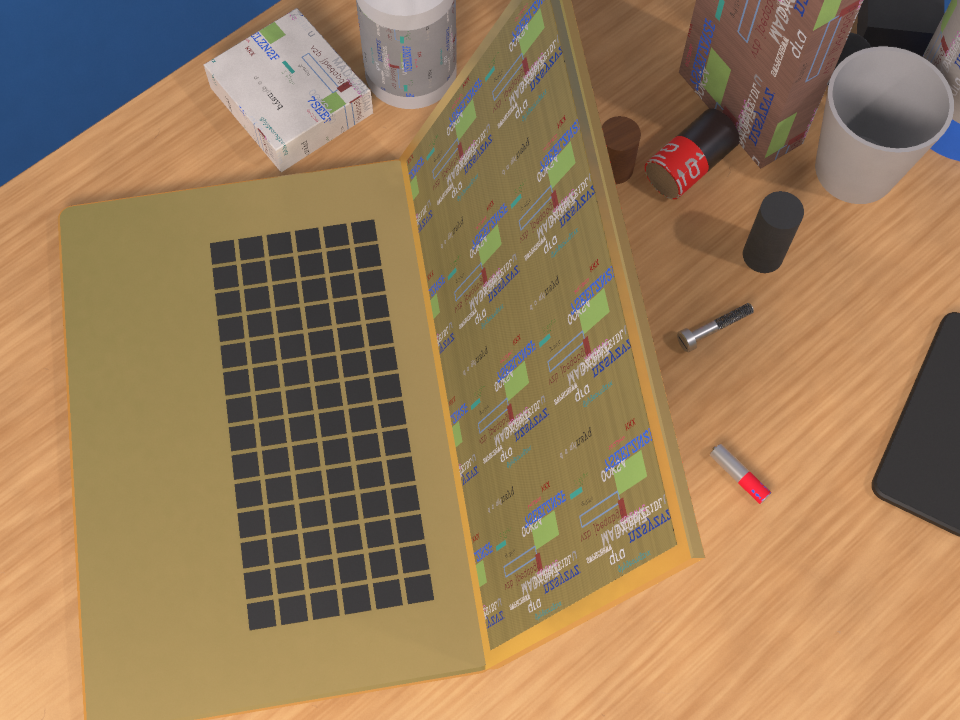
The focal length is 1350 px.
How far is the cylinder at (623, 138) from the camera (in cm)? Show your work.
Physical span ≈ 4.1 cm
Opposite edges: (618, 116), (631, 173)
Span in the image = √((631 - 618)² + (173 - 116)²) = 58 px
Depth = focal length × physical span / span in the image = 1350 × 4.1 / 58 = 95.4 cm
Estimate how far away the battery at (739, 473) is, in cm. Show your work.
Physical span ≈ 4.5 cm
Opposite edges: (713, 447), (765, 498)
Span in the image = √((765 - 713)² + (498 - 447)²) = 73 px
Depth = focal length × physical span / span in the image = 1350 × 4.5 / 73 = 83.2 cm
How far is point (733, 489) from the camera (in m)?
0.849
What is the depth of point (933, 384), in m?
0.869
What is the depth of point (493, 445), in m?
0.793
